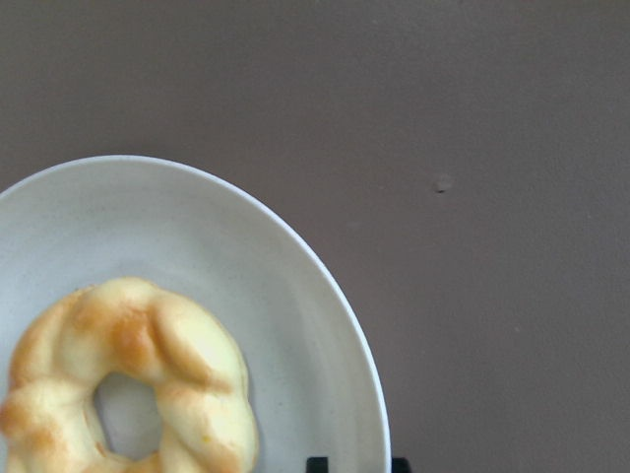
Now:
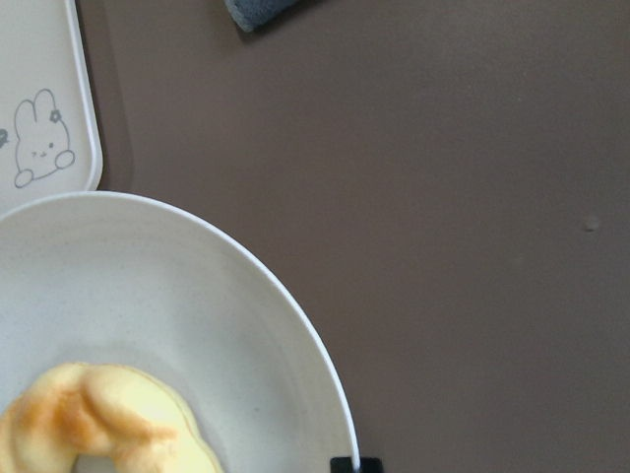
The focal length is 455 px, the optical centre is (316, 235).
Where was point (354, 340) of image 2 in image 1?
hidden
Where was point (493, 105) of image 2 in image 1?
[333, 26]
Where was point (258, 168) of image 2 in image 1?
[42, 92]
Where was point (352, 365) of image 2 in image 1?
hidden
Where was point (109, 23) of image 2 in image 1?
out of view
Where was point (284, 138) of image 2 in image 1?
[78, 53]
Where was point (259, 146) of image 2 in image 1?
[46, 62]
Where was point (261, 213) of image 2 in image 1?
[42, 151]
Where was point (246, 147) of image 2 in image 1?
[30, 62]
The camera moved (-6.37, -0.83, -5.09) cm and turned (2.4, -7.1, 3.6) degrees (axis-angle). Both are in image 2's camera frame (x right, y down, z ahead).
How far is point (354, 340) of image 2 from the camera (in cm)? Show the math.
Match in image 1: hidden, so can't triangulate
Depth ≈ 23.9 cm
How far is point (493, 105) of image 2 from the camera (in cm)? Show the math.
Match in image 1: (333, 26)
Lens distortion: small
With the camera's turn undone = (333, 26) rotated by (-2.4, 7.1, -3.6) degrees = (377, 44)
Disparity in x = 377 - 493 = -116 px
Pixels from centre = 377 - 316 = 61 px
Depth = (focal length × move right - pixels from centre × move ahead) / disparity = (455 × (-6.37) - 61 × (-5.09)) / (-116) = (-2898.35 - (-310.49)) / (-116) = -2587.86 / (-116) = 22.3 cm
